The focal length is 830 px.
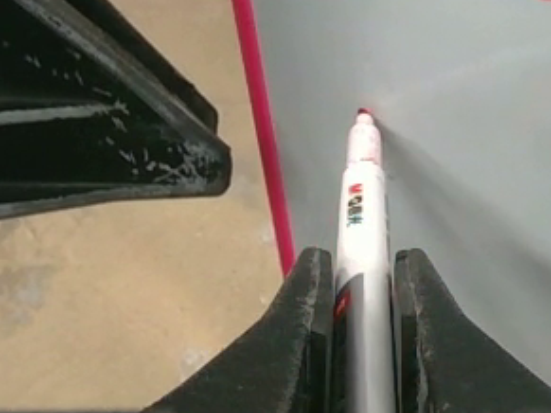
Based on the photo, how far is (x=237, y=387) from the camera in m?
0.093

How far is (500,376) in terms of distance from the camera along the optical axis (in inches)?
3.58

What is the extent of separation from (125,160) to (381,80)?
0.064 m

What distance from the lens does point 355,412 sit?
0.277ft

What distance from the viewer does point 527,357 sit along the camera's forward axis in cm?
21.6

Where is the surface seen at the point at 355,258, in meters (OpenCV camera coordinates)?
(0.014, 0.009, 0.146)

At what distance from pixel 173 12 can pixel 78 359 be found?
213mm

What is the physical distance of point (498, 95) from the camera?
177mm

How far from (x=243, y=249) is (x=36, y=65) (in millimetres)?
211

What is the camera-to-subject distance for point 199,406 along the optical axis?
7.8 cm

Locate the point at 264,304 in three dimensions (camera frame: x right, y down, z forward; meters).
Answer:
(-0.004, 0.043, 0.368)

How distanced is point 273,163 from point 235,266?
0.465 feet

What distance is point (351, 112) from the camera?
21.4 centimetres

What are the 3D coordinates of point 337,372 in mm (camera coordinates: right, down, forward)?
(8, 19, 97)

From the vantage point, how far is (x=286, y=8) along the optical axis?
0.688ft

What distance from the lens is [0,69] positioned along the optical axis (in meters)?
0.184

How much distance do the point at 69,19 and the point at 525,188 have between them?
0.357ft
